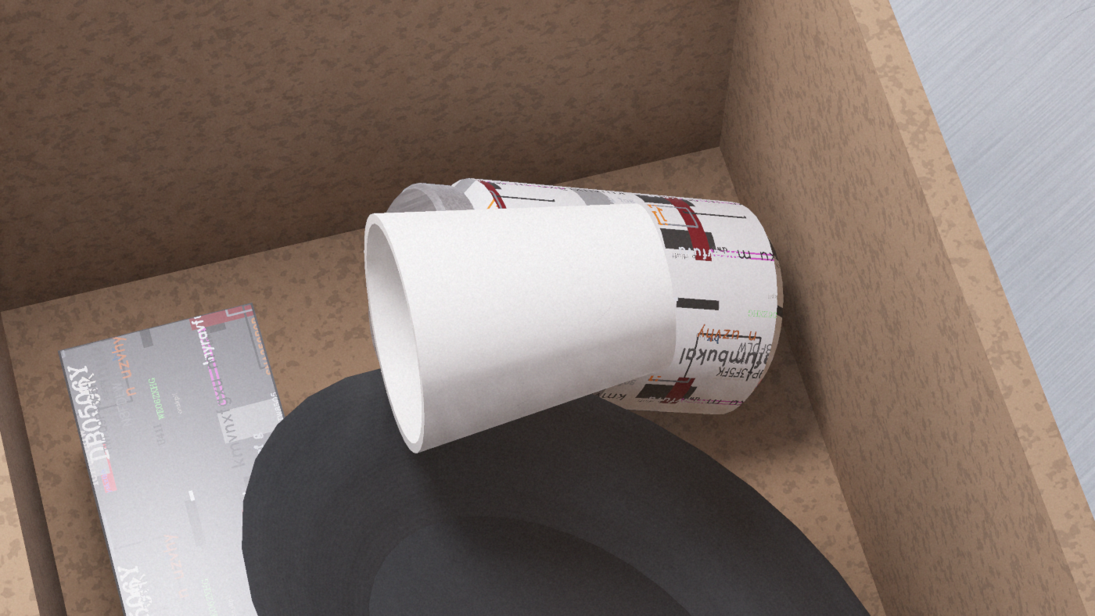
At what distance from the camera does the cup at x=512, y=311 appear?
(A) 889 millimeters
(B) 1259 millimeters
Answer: A
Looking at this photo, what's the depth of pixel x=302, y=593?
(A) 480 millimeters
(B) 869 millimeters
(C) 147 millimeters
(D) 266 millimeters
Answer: B
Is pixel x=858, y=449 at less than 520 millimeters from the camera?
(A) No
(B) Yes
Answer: A
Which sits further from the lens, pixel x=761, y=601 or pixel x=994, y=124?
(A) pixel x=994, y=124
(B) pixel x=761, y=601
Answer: A
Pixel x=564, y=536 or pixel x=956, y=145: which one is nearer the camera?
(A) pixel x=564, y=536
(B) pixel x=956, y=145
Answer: A
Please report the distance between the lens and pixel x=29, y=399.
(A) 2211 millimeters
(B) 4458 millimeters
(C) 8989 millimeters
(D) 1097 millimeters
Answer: D
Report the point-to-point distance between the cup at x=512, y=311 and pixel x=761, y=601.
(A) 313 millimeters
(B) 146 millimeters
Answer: B
